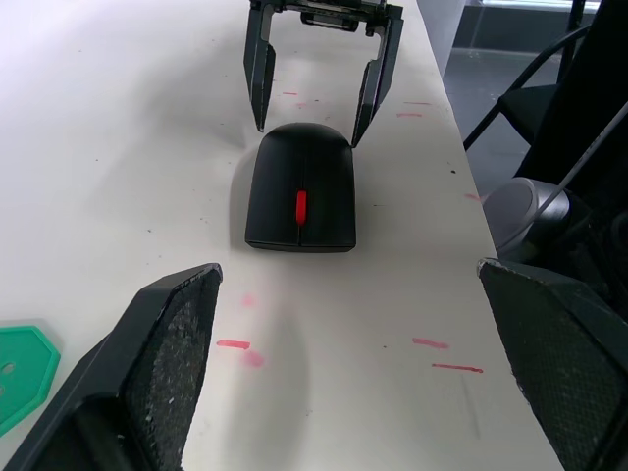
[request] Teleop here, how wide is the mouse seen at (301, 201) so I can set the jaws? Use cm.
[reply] 5.9 cm
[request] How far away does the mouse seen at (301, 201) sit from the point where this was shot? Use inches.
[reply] 8.4 in
